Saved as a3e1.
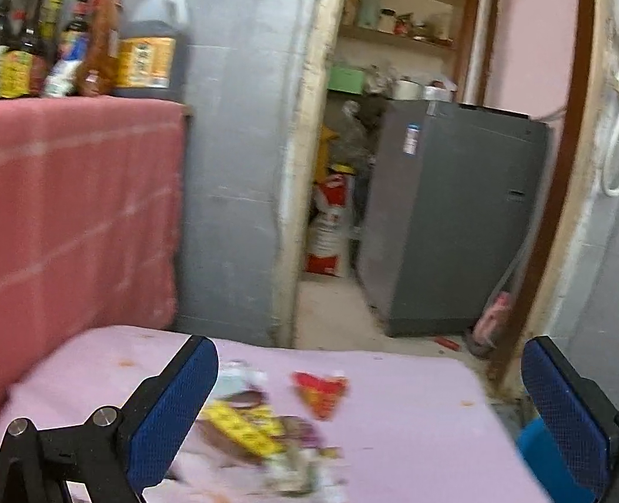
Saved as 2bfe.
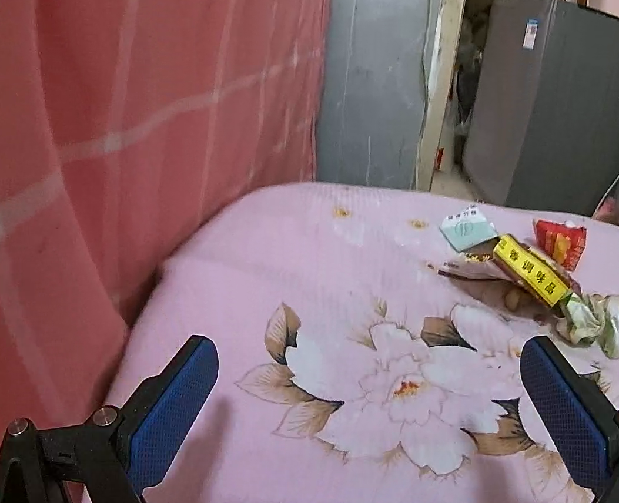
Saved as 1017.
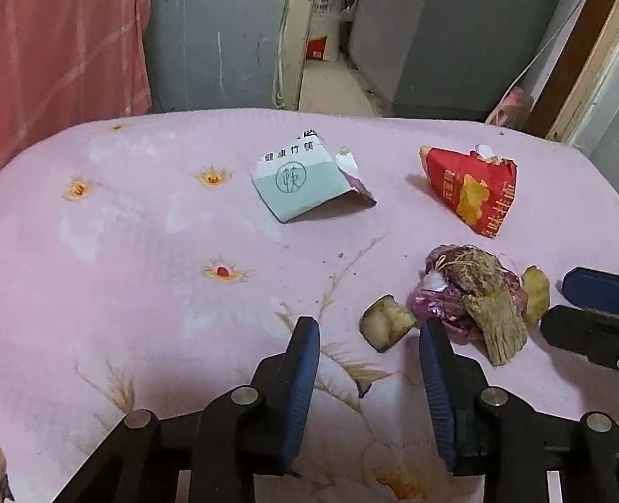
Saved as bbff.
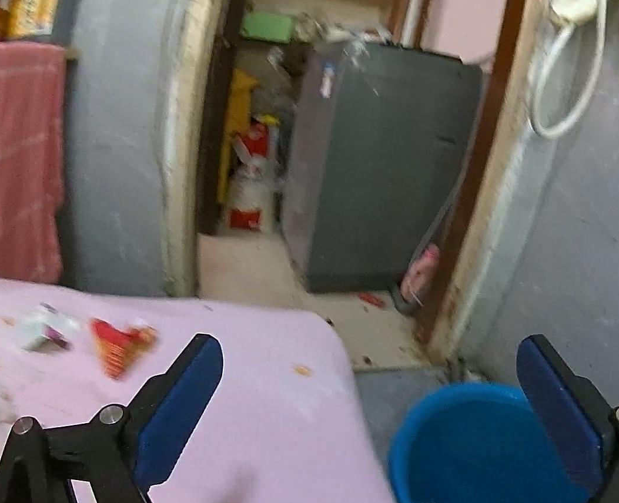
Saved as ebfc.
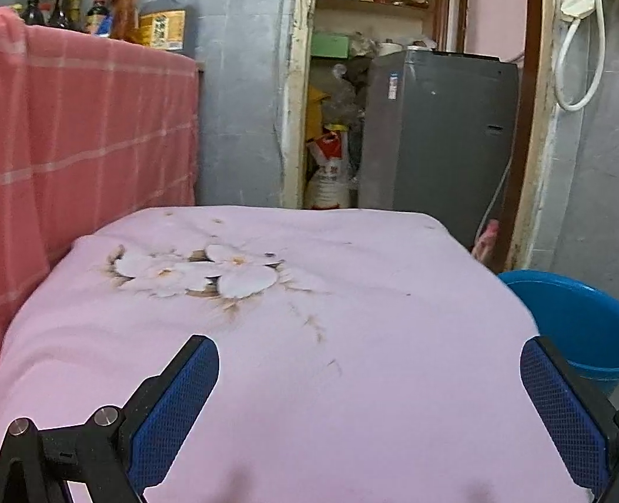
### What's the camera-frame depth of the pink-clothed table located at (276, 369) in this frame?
Around 21.0 cm.

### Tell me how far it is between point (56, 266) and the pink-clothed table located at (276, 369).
approx 28.3 cm

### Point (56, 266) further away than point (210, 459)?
yep

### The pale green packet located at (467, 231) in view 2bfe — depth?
The pale green packet located at (467, 231) in view 2bfe sits about 26.0 cm away.

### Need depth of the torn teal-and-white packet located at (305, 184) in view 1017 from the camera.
Close to 15.3 cm.

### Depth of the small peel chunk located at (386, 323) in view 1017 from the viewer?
Looks like 12.4 cm.

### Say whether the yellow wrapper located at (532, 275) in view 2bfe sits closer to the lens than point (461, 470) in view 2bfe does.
nope

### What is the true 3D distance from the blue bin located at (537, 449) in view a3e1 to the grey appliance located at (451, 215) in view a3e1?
It comes to 85.0 cm.

